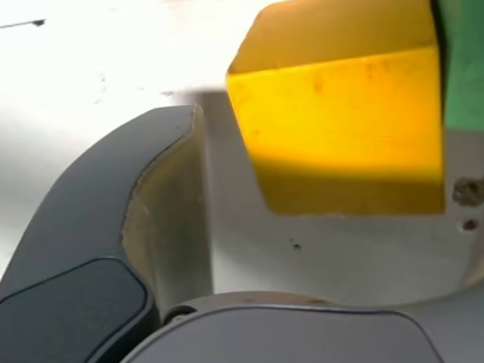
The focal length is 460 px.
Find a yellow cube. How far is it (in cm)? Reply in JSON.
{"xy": [334, 75], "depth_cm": 8.8}
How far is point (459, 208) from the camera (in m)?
0.14
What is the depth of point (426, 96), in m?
0.09
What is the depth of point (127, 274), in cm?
7.3
